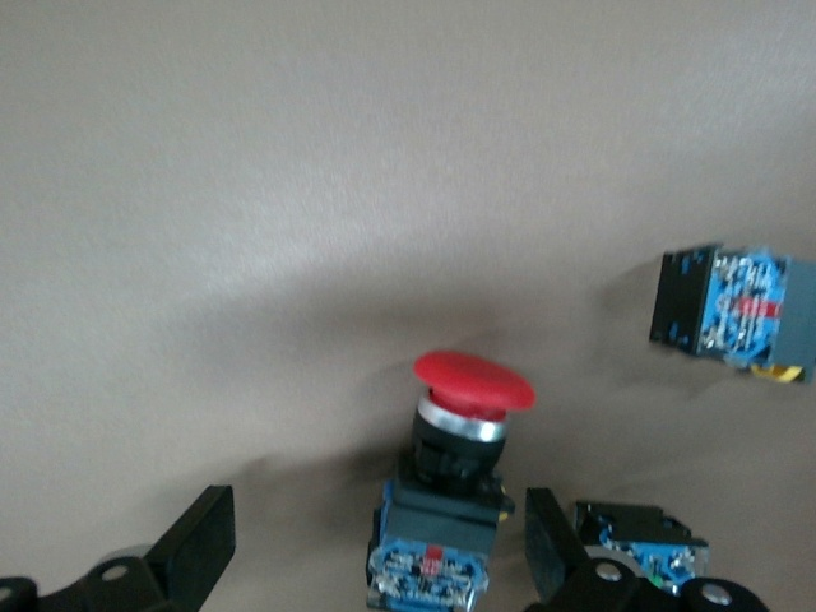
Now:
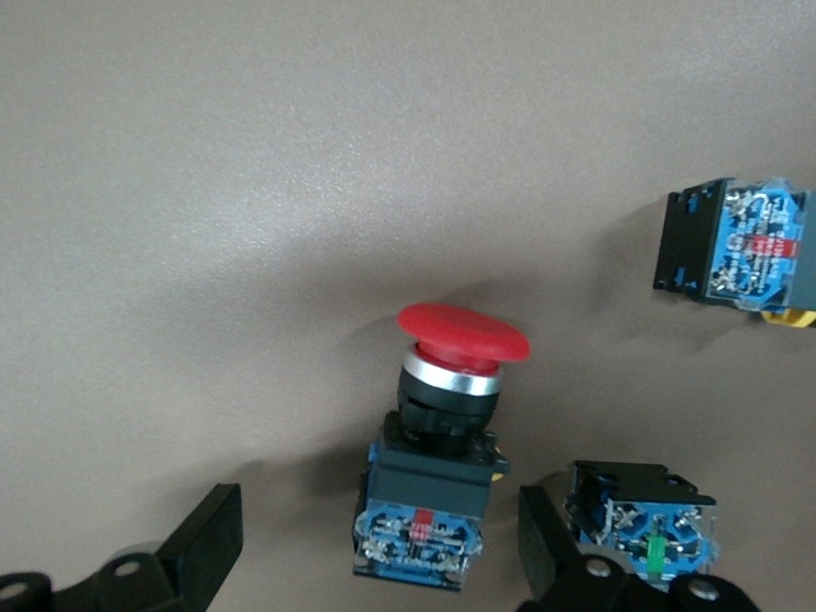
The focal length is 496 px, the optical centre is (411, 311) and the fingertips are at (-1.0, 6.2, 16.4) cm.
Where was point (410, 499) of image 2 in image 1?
[422, 536]
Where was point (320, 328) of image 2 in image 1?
[337, 363]
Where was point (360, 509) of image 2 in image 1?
[374, 544]
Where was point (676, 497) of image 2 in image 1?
[671, 539]
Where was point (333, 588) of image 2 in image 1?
out of view
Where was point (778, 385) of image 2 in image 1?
[766, 433]
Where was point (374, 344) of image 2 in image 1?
[386, 377]
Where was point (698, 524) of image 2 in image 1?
[691, 565]
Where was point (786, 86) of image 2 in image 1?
[768, 159]
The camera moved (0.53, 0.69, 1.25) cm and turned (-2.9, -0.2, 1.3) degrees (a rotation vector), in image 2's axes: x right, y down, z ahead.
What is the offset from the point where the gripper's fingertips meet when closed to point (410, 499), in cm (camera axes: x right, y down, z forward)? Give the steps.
Same point in image 1: (422, 536)
Lens distortion: small
With the camera's turn undone = (422, 536) rotated by (2.9, 0.2, -1.3) degrees = (428, 506)
Disparity in x = 428 - 410 = 18 px
Pixels from centre = 428 - 411 = 17 px
Depth = (focal length × move right - pixels from centre × move ahead) / disparity = (496 × 0.53 - 17 × 1.25) / 18 = (262.88 - 21.25) / 18 = 241.63 / 18 = 13.4 cm
Right of the camera = (x - centre x) × depth / focal length = (410 - 411) × 13.4 / 496 = 0.0 cm
Down from the camera = (y - centre y) × depth / focal length = (499 - 311) × 13.4 / 496 = 5.1 cm
Offset = (right, down, depth) - fingertips = (0.0, 5.1, 13.4) - (-1.0, 6.2, 16.4) = (1.0, -1.1, -3.0) cm
Would the fingertips close on that exact spot? maybe
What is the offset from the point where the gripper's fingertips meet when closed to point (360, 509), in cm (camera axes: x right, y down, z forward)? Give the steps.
Same point in image 1: (374, 544)
Lens distortion: small
With the camera's turn undone = (374, 544) rotated by (2.9, 0.2, -1.3) degrees = (381, 515)
Disparity in x = 381 - 360 = 21 px
Pixels from centre = 381 - 411 = -30 px
Depth = (focal length × move right - pixels from centre × move ahead) / disparity = (496 × 0.53 - (-30) × 1.25) / 21 = (262.88 - (-37.5)) / 21 = 300.38 / 21 = 14.3 cm
Right of the camera = (x - centre x) × depth / focal length = (360 - 411) × 14.3 / 496 = -1.5 cm
Down from the camera = (y - centre y) × depth / focal length = (509 - 311) × 14.3 / 496 = 5.7 cm
Offset = (right, down, depth) - fingertips = (-1.5, 5.7, 14.3) - (-1.0, 6.2, 16.4) = (-0.5, -0.5, -2.1) cm
Would the fingertips close on that exact spot? yes
